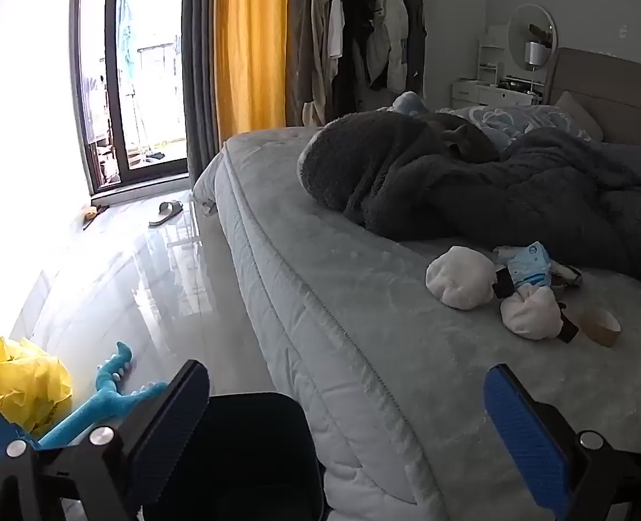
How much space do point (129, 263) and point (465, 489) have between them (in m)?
1.452

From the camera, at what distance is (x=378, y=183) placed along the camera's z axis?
48.5 cm

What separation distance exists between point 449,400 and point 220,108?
1929mm

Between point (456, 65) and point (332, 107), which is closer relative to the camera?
point (332, 107)

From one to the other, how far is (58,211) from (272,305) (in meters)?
1.576

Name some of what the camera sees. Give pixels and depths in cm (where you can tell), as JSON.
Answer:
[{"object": "blue toy", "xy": [111, 396], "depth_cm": 68.3}, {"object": "blue-white wrapper", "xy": [529, 266], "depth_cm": 36.6}, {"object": "slipper", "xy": [166, 213], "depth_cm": 168.0}, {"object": "dark empty bin", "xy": [245, 475], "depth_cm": 52.5}, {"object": "yellow plastic bag", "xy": [18, 385]}]

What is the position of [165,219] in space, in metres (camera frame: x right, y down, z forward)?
(-0.797, -0.213, 1.645)

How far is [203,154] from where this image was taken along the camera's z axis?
184.9 cm

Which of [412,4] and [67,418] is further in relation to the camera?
[412,4]

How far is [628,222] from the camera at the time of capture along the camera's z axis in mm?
392

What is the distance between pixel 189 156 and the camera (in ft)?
6.015

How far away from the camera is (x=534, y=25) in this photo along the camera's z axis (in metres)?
1.724

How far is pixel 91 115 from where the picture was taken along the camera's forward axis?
178.1 cm

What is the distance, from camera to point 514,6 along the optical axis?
70.31 inches

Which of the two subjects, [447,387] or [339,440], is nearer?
[447,387]

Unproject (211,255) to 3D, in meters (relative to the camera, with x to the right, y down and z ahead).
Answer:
(-0.438, -0.020, 1.340)

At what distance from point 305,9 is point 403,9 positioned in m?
0.643

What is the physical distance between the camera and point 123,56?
167.2cm
